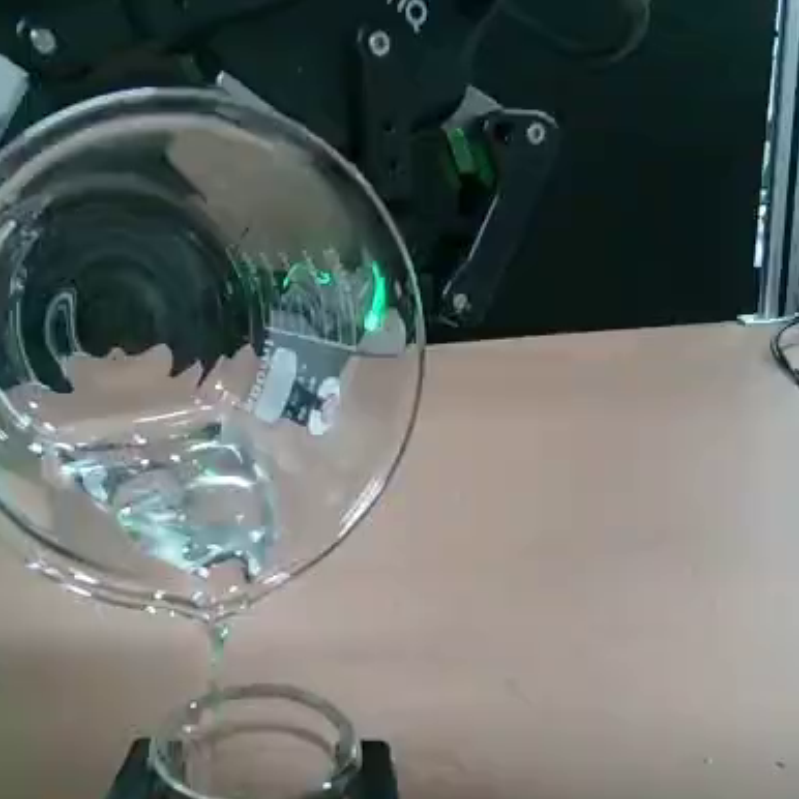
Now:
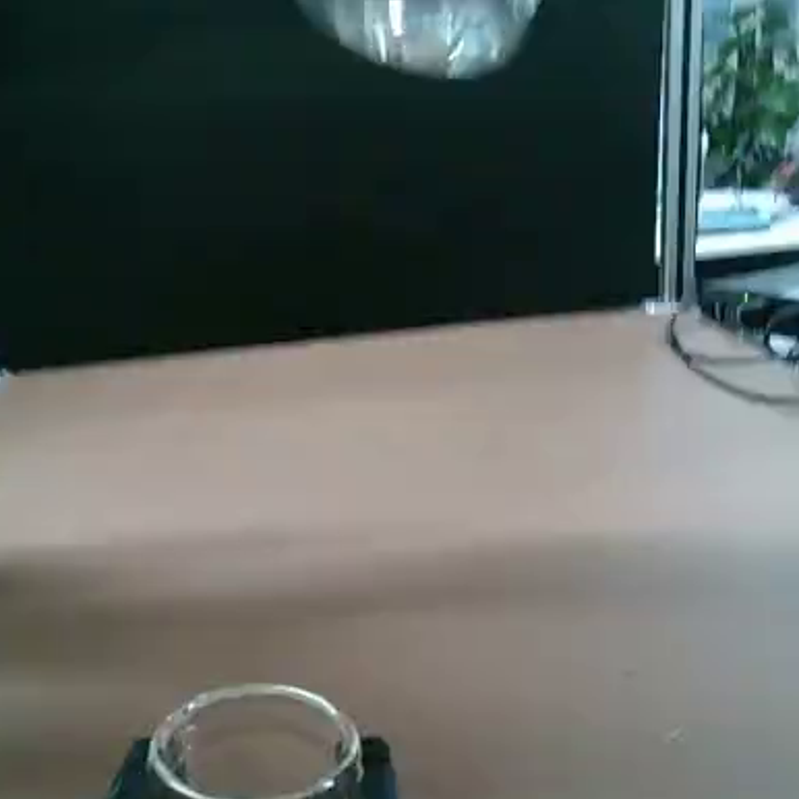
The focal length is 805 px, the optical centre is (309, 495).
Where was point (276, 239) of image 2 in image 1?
hidden
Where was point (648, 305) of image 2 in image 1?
[748, 317]
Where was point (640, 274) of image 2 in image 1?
[738, 282]
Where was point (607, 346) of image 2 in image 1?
[704, 361]
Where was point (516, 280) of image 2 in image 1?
[602, 287]
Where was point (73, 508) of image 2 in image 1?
hidden
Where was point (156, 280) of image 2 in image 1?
hidden
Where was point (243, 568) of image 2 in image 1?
[318, 602]
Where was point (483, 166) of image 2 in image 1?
[571, 165]
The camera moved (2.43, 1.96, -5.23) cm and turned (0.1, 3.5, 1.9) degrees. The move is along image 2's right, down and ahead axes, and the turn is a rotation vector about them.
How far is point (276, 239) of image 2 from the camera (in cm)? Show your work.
Match in image 1: hidden, so can't triangulate
Estimated depth ≈ 127.9 cm
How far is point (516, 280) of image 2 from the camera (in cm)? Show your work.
Match in image 1: (602, 287)
Lens distortion: small
Without the rotation = (602, 287) rotated by (-0.1, -3.5, -1.9) degrees = (541, 284)
Parallax in x = 541 - 516 = 25 px
Pixels from centre = 541 - 309 = 232 px
Depth = (focal length × move right - pixels from centre × move ahead) / parallax = (805 × 2.43 - 232 × (-5.23)) / 25 = (1956.15 - (-1213.36)) / 25 = 3169.51 / 25 = 126.8 cm
